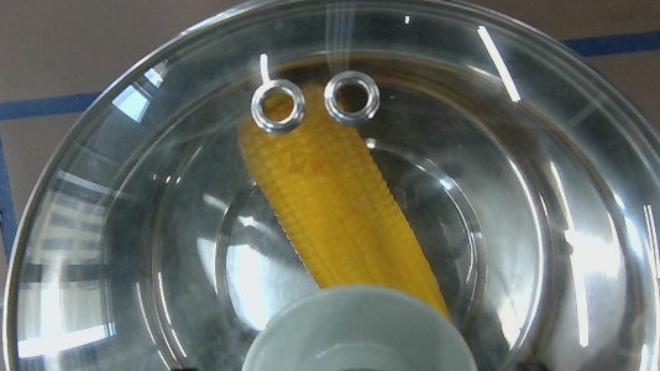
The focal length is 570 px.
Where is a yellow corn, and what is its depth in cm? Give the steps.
Position in the image: (317, 173)
Endpoints: (296, 247), (389, 192)
Apparent span = √((389 − 296)² + (247 − 192)²) = 108 px
Real span ≈ 4.6 cm
Distance from the camera = focal length × real span / apparent span = 570 × 4.6 / 108 = 24.3 cm
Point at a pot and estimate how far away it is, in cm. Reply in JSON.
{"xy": [550, 208], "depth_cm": 25.6}
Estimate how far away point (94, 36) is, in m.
0.317
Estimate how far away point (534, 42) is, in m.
0.182
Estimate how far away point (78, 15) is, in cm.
31.6
